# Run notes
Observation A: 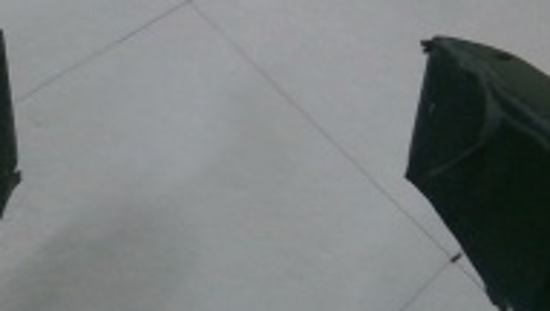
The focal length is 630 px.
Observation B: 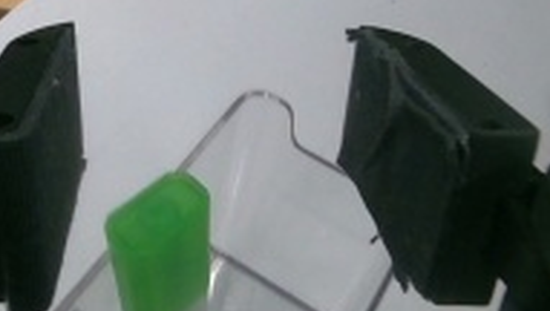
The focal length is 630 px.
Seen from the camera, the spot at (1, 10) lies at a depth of 14.3 inches.
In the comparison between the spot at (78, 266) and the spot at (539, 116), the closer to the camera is the spot at (78, 266).
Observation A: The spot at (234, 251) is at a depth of 5.5 inches.
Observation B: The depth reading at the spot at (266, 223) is 11.0 inches.
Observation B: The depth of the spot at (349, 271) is 10.7 inches.
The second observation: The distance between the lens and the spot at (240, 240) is 10.7 inches.
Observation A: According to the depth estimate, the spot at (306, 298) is 5.4 inches from the camera.
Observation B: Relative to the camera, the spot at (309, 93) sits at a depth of 13.1 inches.
